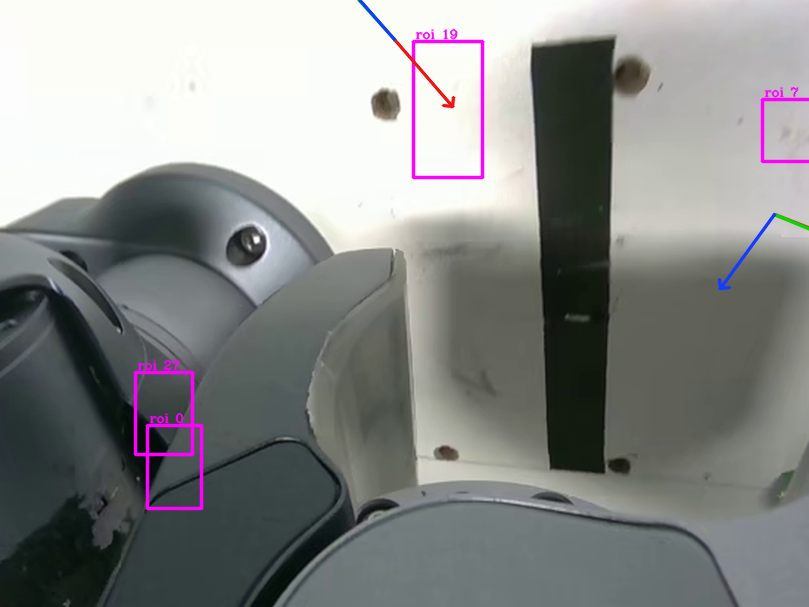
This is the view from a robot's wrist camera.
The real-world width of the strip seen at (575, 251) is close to 19mm.
